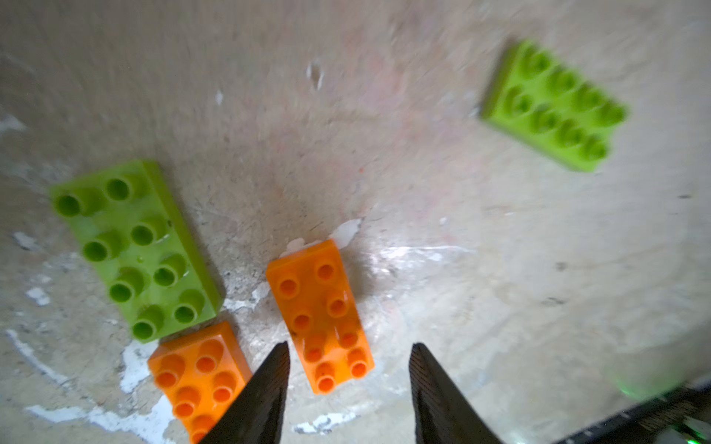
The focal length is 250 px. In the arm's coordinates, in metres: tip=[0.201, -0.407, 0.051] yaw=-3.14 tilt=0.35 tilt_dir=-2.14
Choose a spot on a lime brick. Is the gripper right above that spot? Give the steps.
Lime brick: at (134, 249)
Going straight down, the gripper lands at: (345, 333)
Offset right in the image ≈ -0.080 m
Offset up in the image ≈ 0.039 m
Image right, in the arm's axes = (cos(yaw), sin(yaw)) = (cos(-3.14), sin(-3.14)) = (-1.000, -0.002)
Image up, in the arm's axes = (-sin(yaw), cos(yaw)) = (0.002, -1.000)
Move = offset right · image right + offset up · image up = -0.080 · (-1.000, -0.002) + 0.039 · (0.002, -1.000) = (0.080, -0.039) m
Target = tip + move = (0.201, -0.407) + (0.080, -0.039) = (0.281, -0.446) m
Distance to move = √(0.080² + (-0.039)²) = 0.089 m
Lined up (within 0.02 m)? 0.089 ≥ 0.02, so no
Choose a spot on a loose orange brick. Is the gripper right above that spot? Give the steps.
Loose orange brick: at (321, 314)
Going straight down, the gripper lands at: (345, 333)
Offset right in the image ≈ -0.011 m
Offset up in the image ≈ 0.009 m
Image right, in the arm's axes = (cos(yaw), sin(yaw)) = (cos(-3.14), sin(-3.14)) = (-1.000, -0.002)
Image up, in the arm's axes = (-sin(yaw), cos(yaw)) = (0.002, -1.000)
Move = offset right · image right + offset up · image up = -0.011 · (-1.000, -0.002) + 0.009 · (0.002, -1.000) = (0.011, -0.009) m
Target = tip + move = (0.201, -0.407) + (0.011, -0.009) = (0.212, -0.416) m
Distance to move = √(0.011² + (-0.009)²) = 0.014 m
Lined up (within 0.02 m)? 0.014 < 0.02, so yes
